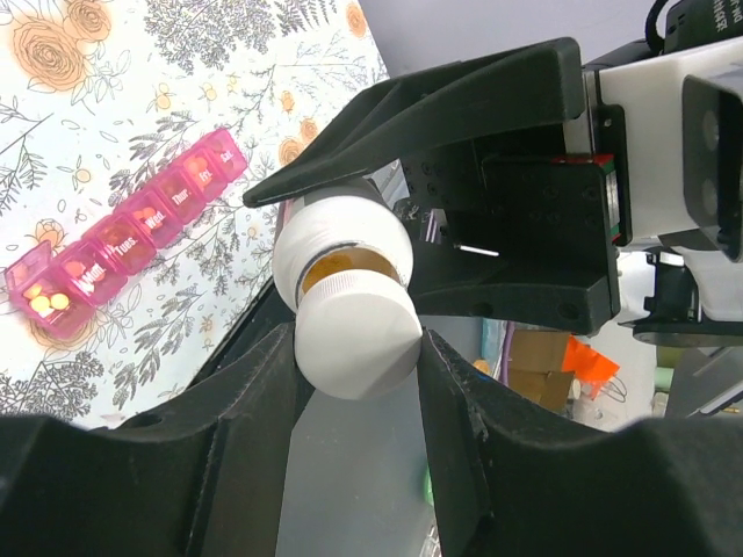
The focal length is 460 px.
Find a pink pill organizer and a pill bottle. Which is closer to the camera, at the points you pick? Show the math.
Pink pill organizer: at (58, 290), depth ~ 27.8 cm
Pill bottle: at (341, 248), depth ~ 14.5 cm
Compare the depths: 14.5 < 27.8
Answer: pill bottle
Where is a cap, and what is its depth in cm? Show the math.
Position in the image: (356, 335)
Edge pixels: (358, 269), (358, 398)
Span in pixels = 398 - 269 = 129 px
True span ~ 4.0 cm
Depth = focal length * true span / span in pixels = 460 * 4.0 / 129 = 14.3 cm
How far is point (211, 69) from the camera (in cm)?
38.7
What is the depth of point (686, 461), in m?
0.032
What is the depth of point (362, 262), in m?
0.147
